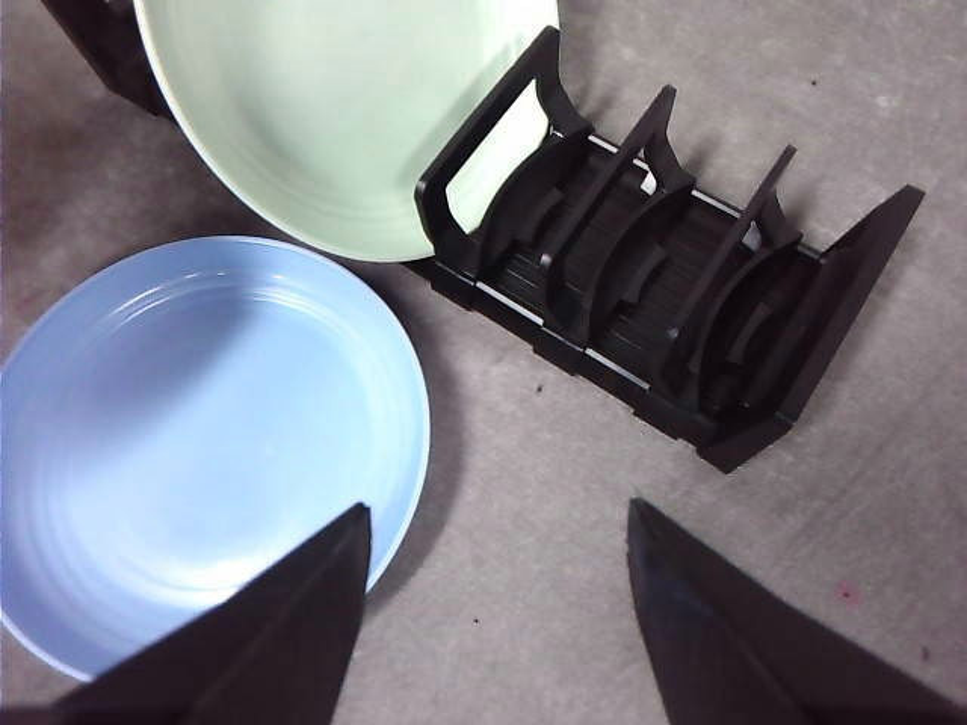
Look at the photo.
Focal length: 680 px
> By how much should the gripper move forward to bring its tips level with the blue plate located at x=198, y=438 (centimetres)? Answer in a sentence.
Along the tool axis, the blue plate located at x=198, y=438 sits beyond the tool tip by 17.6 centimetres.
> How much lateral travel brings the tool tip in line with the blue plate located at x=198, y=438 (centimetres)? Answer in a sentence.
The left-right offset of the blue plate located at x=198, y=438 with respect to the end effector is 13.7 centimetres left.
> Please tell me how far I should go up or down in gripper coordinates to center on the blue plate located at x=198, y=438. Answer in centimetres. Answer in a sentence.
For the arm to point straight at the blue plate located at x=198, y=438, its up/down shift in the gripper's frame is 7.5 centimetres down.
